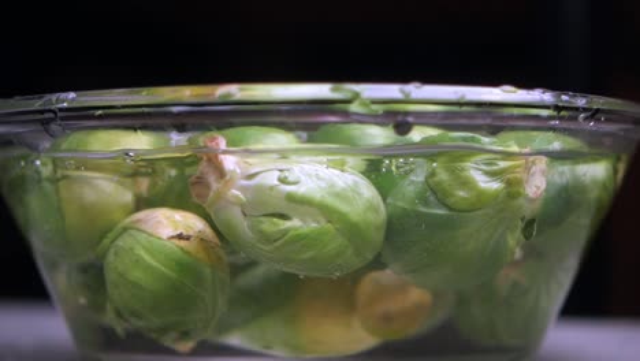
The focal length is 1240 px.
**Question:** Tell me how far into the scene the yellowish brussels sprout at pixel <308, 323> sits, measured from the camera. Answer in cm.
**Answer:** approximately 29.9 cm

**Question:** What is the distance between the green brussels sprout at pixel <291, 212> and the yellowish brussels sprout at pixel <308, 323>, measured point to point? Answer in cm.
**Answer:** approximately 3.2 cm

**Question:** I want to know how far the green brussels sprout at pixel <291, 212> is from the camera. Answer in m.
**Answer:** approximately 0.283 m

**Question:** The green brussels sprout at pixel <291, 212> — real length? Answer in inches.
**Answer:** approximately 1.8 in

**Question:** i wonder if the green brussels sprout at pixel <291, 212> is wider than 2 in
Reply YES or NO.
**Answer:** NO

